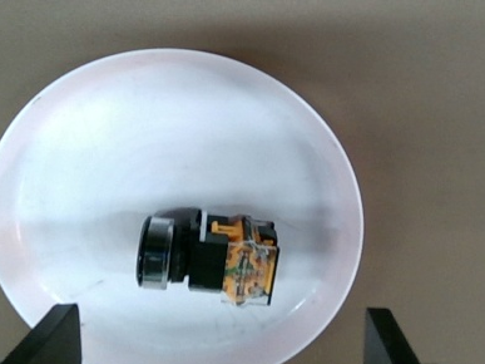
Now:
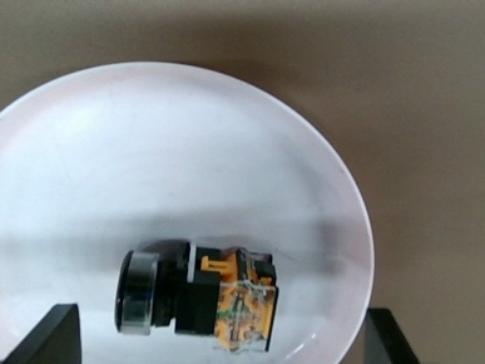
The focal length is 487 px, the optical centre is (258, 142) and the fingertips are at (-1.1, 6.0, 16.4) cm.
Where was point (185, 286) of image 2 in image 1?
[198, 245]
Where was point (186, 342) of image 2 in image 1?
[197, 297]
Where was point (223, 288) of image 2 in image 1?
[231, 247]
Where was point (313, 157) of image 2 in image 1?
[311, 134]
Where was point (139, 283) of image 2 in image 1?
[158, 243]
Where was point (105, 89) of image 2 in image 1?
[129, 73]
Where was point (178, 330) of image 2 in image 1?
[191, 285]
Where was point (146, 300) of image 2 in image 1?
[163, 259]
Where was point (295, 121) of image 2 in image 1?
[294, 101]
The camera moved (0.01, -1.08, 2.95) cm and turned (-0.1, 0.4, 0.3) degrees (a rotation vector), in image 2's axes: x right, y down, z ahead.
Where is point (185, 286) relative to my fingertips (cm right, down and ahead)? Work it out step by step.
Same point in image 1: (198, 245)
Lens distortion: small
With the camera's turn undone = (198, 245) rotated by (0.1, -0.4, -0.3) degrees = (195, 245)
Parallax in y = 245 - 286 = -41 px
Pixels from centre = 245 - 142 = 103 px
Depth = (focal length · move down - pixels from centre · move ahead) / parallax = (487 · (-1.08) - 103 · 2.95) / (-41) = (-525.96 - 303.85) / (-41) = -829.81 / (-41) = 20.2 cm
Right of the camera = (x - centre x) · depth / focal length = (185 - 258) · 20.2 / 487 = -3.0 cm
Down from the camera = (y - centre y) · depth / focal length = (286 - 142) · 20.2 / 487 = 6.0 cm
From the fingertips = (right, down, depth) - fingertips = (-3.0, 6.0, 20.2) - (-1.1, 6.0, 16.4) = (-1.9, 0.0, 3.8) cm
Between the fingers? no
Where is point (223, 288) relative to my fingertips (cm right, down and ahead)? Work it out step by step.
Same point in image 1: (231, 247)
Lens distortion: small
With the camera's turn undone = (231, 247) rotated by (0.1, -0.4, -0.3) degrees = (228, 246)
Parallax in y = 246 - 288 = -42 px
Pixels from centre = 246 - 142 = 104 px
Depth = (focal length · move down - pixels from centre · move ahead) / parallax = (487 · (-1.08) - 104 · 2.95) / (-42) = (-525.96 - 306.8) / (-42) = -832.76 / (-42) = 19.8 cm
Right of the camera = (x - centre x) · depth / focal length = (223 - 258) · 19.8 / 487 = -1.4 cm
Down from the camera = (y - centre y) · depth / focal length = (288 - 142) · 19.8 / 487 = 5.9 cm
From the fingertips = (right, down, depth) - fingertips = (-1.4, 5.9, 19.8) - (-1.1, 6.0, 16.4) = (-0.3, -0.1, 3.4) cm
Between the fingers? no
